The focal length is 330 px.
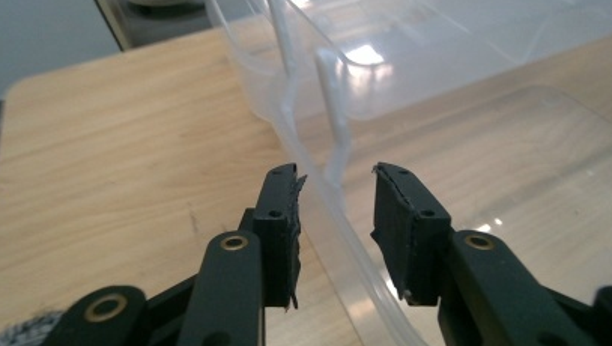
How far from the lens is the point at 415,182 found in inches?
3.58

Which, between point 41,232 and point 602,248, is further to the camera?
point 41,232

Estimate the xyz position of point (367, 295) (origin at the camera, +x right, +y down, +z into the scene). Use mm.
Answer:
(41, 81, 215)

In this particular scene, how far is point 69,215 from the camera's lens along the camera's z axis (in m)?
0.26

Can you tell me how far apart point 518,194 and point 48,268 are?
14.20 inches

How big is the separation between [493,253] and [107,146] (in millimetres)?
334

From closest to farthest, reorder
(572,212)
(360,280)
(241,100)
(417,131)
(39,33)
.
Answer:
1. (360,280)
2. (572,212)
3. (417,131)
4. (241,100)
5. (39,33)

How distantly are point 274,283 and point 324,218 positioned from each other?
173 millimetres

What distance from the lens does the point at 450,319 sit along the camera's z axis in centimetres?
7.0

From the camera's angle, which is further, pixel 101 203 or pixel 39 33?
pixel 39 33

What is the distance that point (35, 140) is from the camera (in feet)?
1.03

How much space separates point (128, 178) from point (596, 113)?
0.44 metres

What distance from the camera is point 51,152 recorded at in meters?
0.30

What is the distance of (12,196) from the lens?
0.28 m

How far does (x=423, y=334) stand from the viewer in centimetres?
20.0

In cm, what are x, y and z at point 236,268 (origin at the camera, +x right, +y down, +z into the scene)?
(-1.3, 1.8, 6.2)

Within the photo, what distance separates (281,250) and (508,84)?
36.2 cm

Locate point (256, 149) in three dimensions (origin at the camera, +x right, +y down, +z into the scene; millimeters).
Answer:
(-46, -21, 299)

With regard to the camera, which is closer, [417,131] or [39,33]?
[417,131]

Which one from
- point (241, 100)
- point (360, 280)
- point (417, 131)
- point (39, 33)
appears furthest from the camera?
point (39, 33)

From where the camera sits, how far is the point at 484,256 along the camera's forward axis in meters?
0.07

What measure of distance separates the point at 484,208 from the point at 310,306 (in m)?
0.15

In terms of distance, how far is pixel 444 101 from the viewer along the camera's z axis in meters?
0.33
